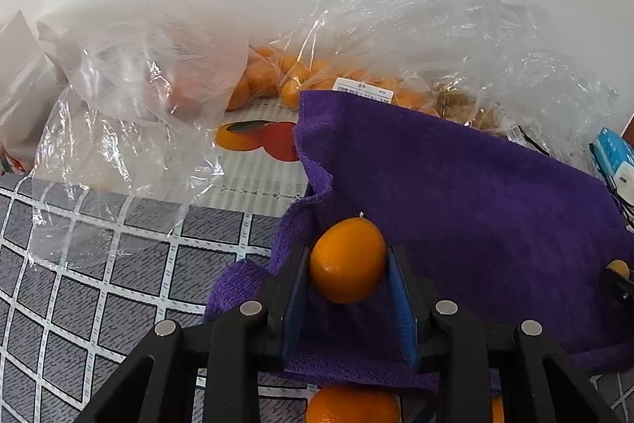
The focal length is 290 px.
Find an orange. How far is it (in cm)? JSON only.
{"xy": [348, 257], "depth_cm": 10.5}
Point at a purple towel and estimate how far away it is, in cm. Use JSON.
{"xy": [515, 235], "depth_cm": 20.6}
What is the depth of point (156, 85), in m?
0.18
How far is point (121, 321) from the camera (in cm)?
10.7
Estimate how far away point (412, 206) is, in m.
0.21
